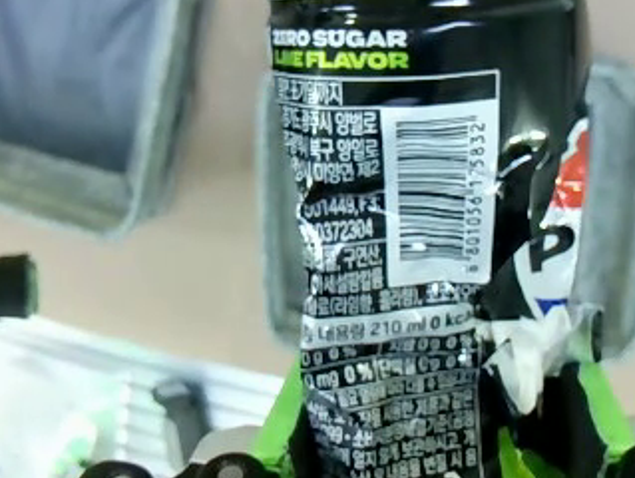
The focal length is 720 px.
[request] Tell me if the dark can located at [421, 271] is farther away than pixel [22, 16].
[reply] No.
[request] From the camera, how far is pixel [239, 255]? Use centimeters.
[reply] It's roughly 60.6 cm from the lens.
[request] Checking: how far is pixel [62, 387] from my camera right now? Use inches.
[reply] 32.0 in, roughly.
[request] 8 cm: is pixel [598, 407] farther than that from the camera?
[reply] Yes.
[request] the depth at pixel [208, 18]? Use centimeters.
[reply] 55.8 cm from the camera.
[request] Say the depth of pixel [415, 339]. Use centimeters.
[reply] Approximately 11.4 cm.
